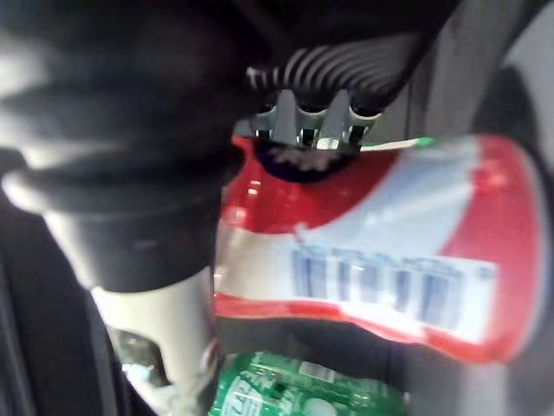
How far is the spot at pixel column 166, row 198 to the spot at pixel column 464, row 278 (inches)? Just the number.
3.5
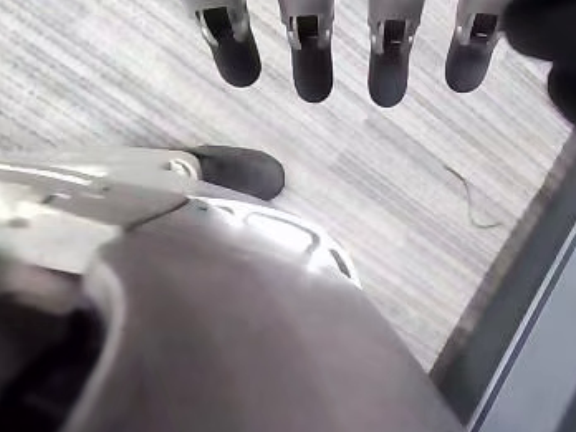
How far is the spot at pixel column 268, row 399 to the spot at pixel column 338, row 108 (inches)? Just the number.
20.8
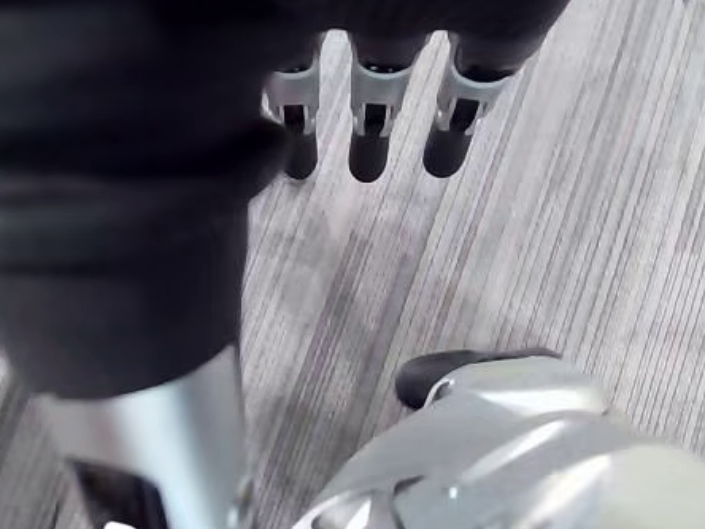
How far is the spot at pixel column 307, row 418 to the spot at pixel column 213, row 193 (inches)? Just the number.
22.6
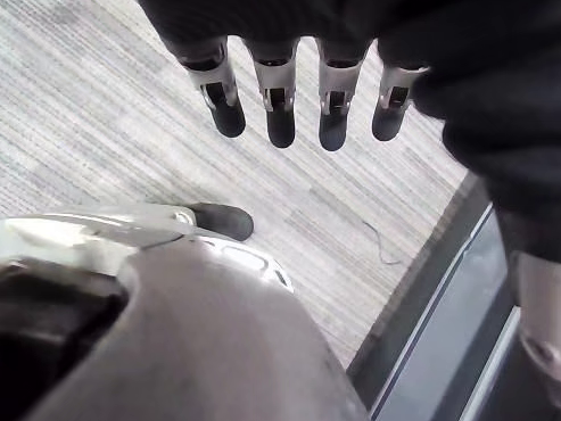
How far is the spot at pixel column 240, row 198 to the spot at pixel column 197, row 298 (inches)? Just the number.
19.0
